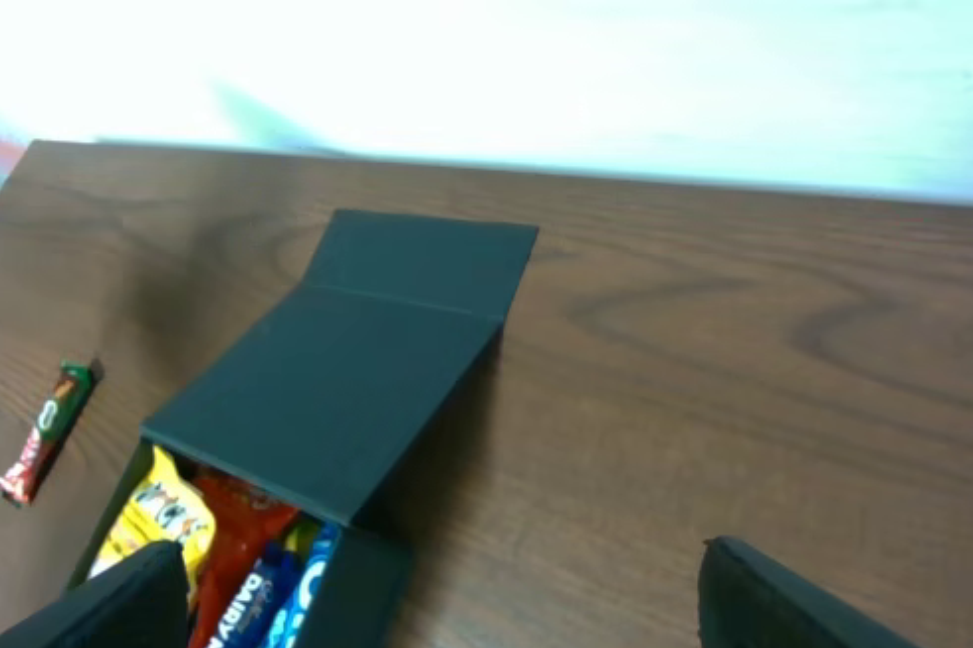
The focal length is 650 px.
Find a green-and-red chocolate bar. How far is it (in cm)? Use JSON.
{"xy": [18, 482], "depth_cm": 59.7}
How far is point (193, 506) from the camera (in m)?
0.403
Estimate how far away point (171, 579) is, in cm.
9.1
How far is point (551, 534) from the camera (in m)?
0.378
